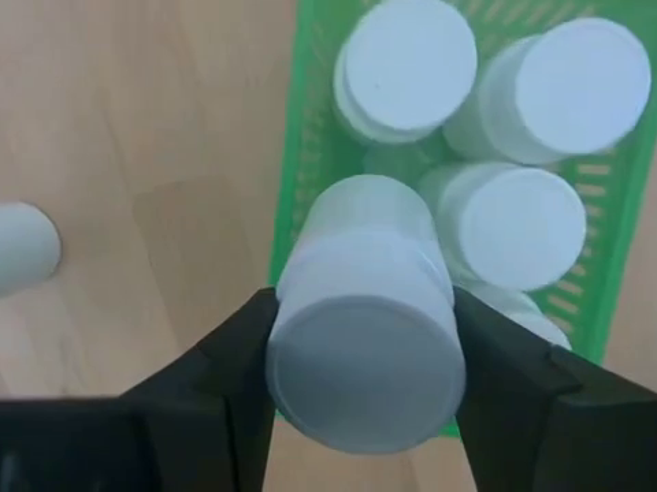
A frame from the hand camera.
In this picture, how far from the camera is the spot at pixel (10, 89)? It's 19.0cm away.
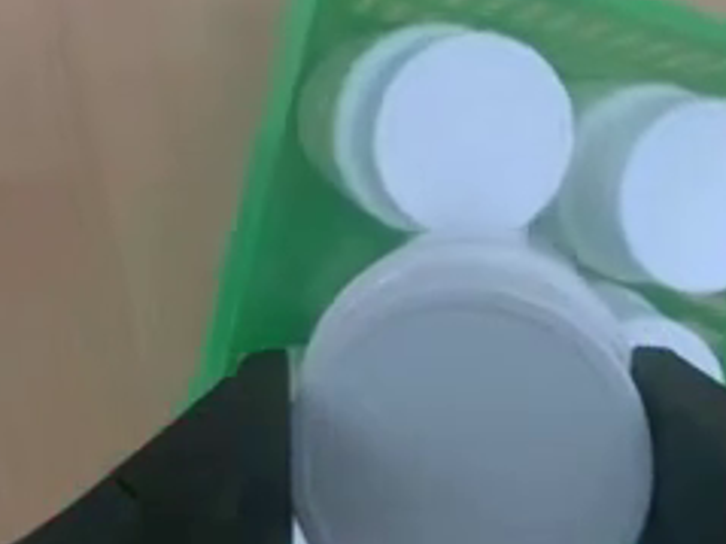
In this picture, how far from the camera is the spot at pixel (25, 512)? It's 23.7cm away.
